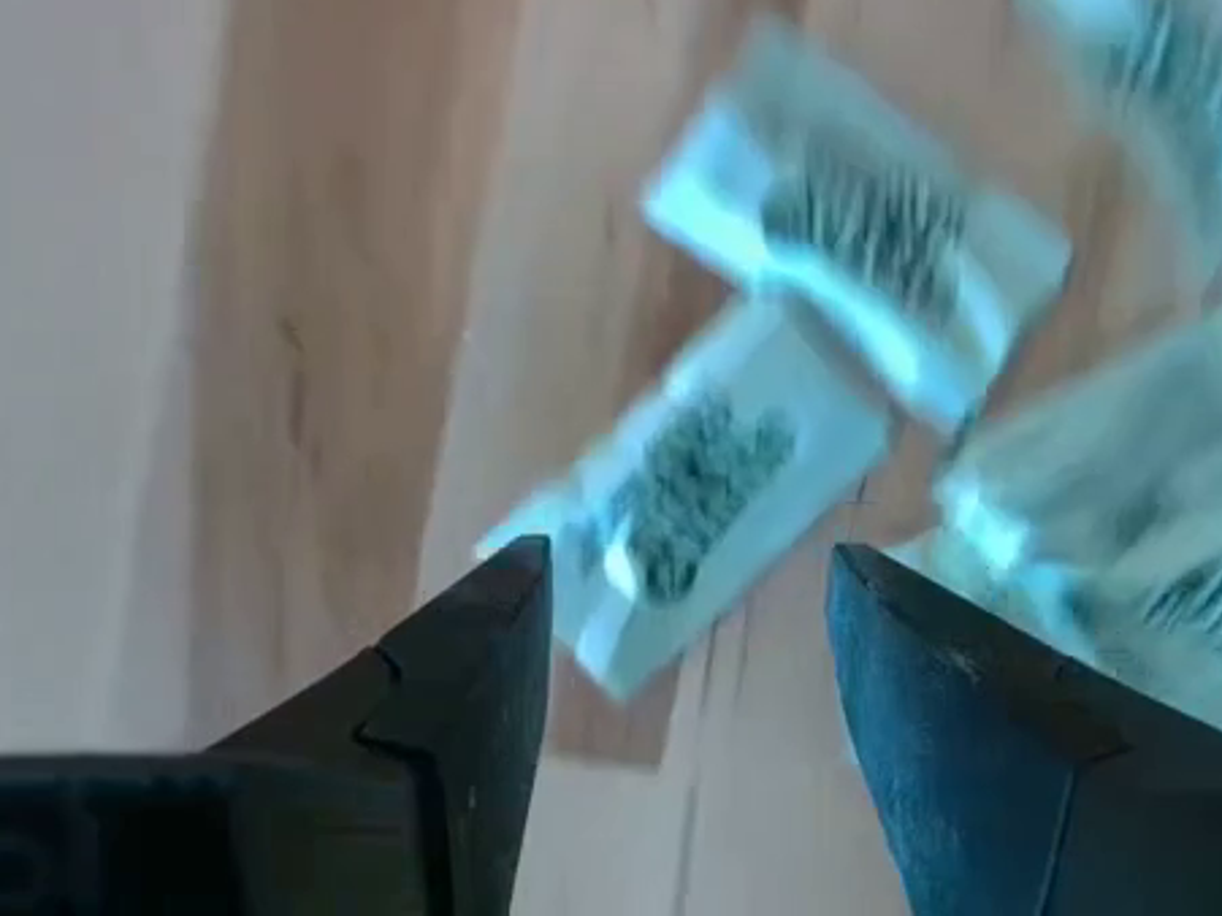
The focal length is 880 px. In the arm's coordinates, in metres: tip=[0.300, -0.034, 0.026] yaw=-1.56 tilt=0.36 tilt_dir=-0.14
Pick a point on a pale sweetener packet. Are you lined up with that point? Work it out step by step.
Pale sweetener packet: pixel (1188, 52)
Spot straight below the gripper: (677, 560)
Error right in the picture ≈ 0.081 m
Error up in the picture ≈ 0.080 m
Picture right, in the arm's axes = (cos(yaw), sin(yaw)) = (cos(-1.56), sin(-1.56)) = (0.011, -1.000)
Picture up, in the arm's axes = (-sin(yaw), cos(yaw)) = (1.000, 0.011)
Move = error right × picture right + error up × picture up = 0.081 × (0.011, -1.000) + 0.080 × (1.000, 0.011) = (0.081, -0.080) m
Target = tip + move = (0.300, -0.034) + (0.081, -0.080) = (0.381, -0.114) m
Distance to move = √(0.081² + (-0.080)²) = 0.114 m
Lined up (within 0.02 m)? 0.114 ≥ 0.02, so no
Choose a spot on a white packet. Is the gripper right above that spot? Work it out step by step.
White packet: pixel (814, 196)
Spot straight below the gripper: (677, 560)
Error right in the picture ≈ 0.022 m
Error up in the picture ≈ 0.058 m
Picture right, in the arm's axes = (cos(yaw), sin(yaw)) = (cos(-1.56), sin(-1.56)) = (0.011, -1.000)
Picture up, in the arm's axes = (-sin(yaw), cos(yaw)) = (1.000, 0.011)
Move = error right × picture right + error up × picture up = 0.022 × (0.011, -1.000) + 0.058 × (1.000, 0.011) = (0.058, -0.021) m
Target = tip + move = (0.300, -0.034) + (0.058, -0.021) = (0.358, -0.055) m
Distance to move = √(0.058² + (-0.021)²) = 0.062 m
Lined up (within 0.02 m)? 0.062 ≥ 0.02, so no
